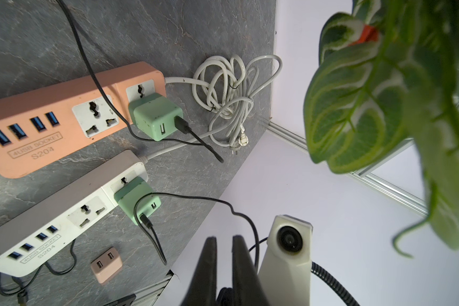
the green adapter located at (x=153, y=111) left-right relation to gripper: Left.
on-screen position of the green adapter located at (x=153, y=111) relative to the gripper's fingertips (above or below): Above.
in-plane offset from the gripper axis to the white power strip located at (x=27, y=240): Left by 19.0 centimeters, then down by 7.1 centimeters.
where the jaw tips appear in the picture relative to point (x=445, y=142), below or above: Below.
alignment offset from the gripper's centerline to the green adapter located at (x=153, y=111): Left by 6.9 centimeters, then up by 3.3 centimeters.
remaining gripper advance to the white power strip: 5.5 centimeters.
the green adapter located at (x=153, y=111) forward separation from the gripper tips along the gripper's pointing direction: 11.8 centimeters.
